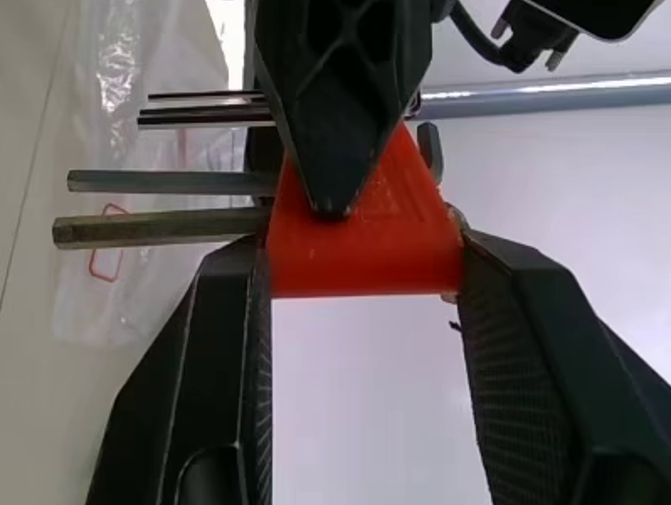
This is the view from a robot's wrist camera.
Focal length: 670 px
<question>Which is more close to camera, pixel (x=653, y=399) or pixel (x=81, y=303)?
a. pixel (x=653, y=399)
b. pixel (x=81, y=303)</question>
<answer>a. pixel (x=653, y=399)</answer>
<question>Distance from camera: which is greater, pixel (x=493, y=494) or pixel (x=101, y=51)?
a. pixel (x=493, y=494)
b. pixel (x=101, y=51)</question>
<answer>b. pixel (x=101, y=51)</answer>
<question>Camera distance of pixel (x=200, y=295)?
a. 3.9 centimeters
b. 1.1 centimeters
c. 7.5 centimeters
d. 2.0 centimeters</question>
<answer>c. 7.5 centimeters</answer>
<question>Report the depth value at pixel (x=480, y=386).
a. 13.4 centimeters
b. 3.7 centimeters
c. 8.7 centimeters
d. 5.7 centimeters</question>
<answer>c. 8.7 centimeters</answer>
<question>Report the depth value at pixel (x=623, y=492).
a. 12.5 centimeters
b. 6.2 centimeters
c. 3.1 centimeters</question>
<answer>b. 6.2 centimeters</answer>
<question>Please estimate how far pixel (x=81, y=303) lies from pixel (x=200, y=295).
a. 75.3 centimeters
b. 34.5 centimeters</question>
<answer>b. 34.5 centimeters</answer>
<question>In the actual world, pixel (x=623, y=492) is how far from pixel (x=101, y=51)?
a. 5.4 centimeters
b. 10.7 centimeters
c. 42.7 centimeters
d. 21.4 centimeters</question>
<answer>c. 42.7 centimeters</answer>
<question>how far is pixel (x=493, y=494) from pixel (x=480, y=386) in real life</question>
<answer>1.3 centimeters</answer>
